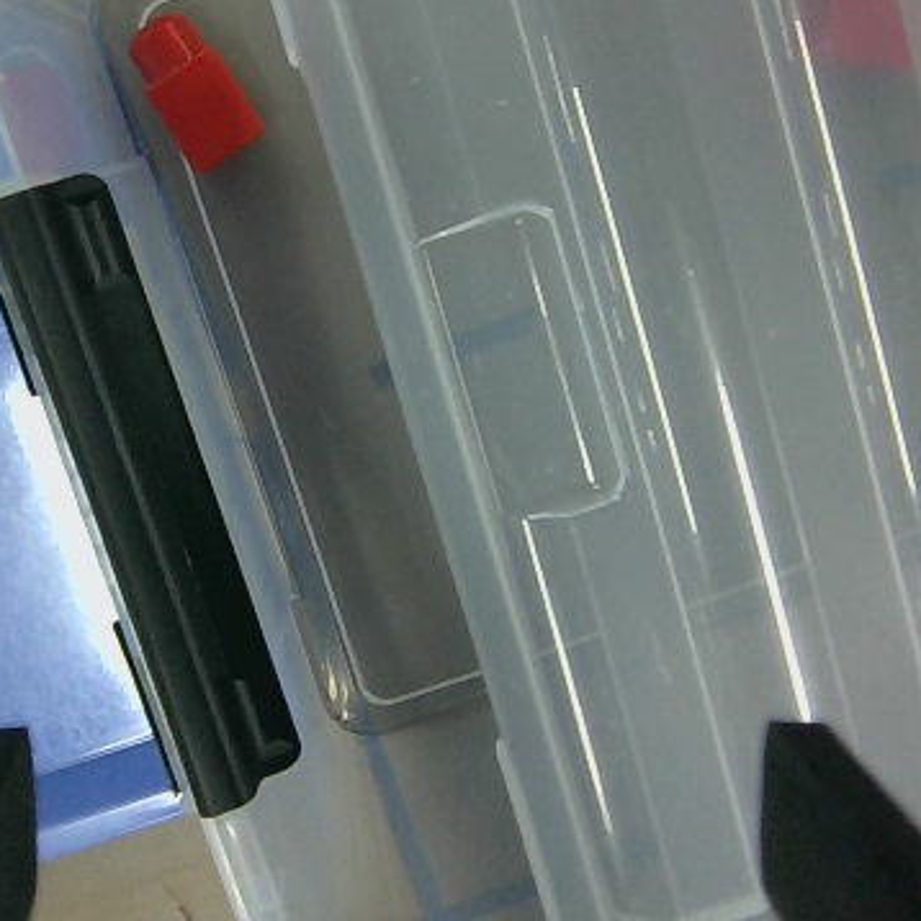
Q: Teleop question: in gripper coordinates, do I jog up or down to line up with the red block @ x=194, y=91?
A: up
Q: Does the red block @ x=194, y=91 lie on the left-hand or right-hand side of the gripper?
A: left
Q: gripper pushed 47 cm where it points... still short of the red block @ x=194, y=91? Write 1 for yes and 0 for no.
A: 0
